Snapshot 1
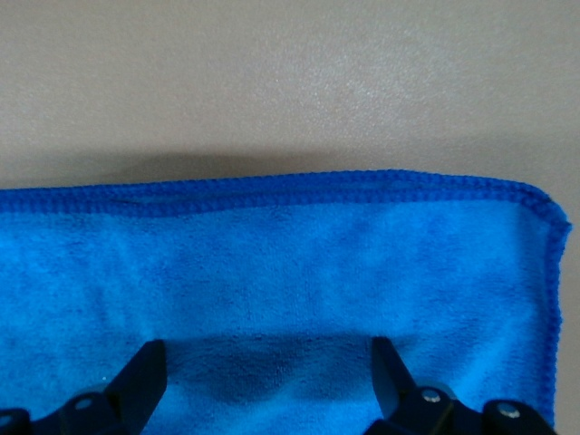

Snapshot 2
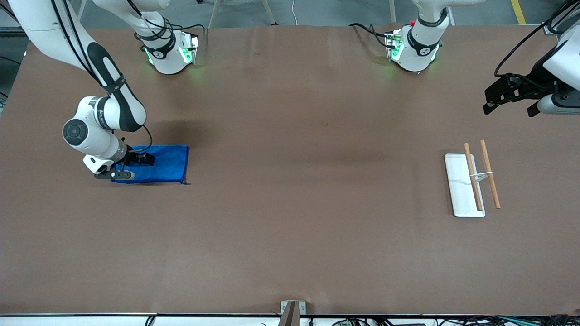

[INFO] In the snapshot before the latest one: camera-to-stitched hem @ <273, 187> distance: 136 mm
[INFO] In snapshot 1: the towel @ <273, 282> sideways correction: Right by 3 mm
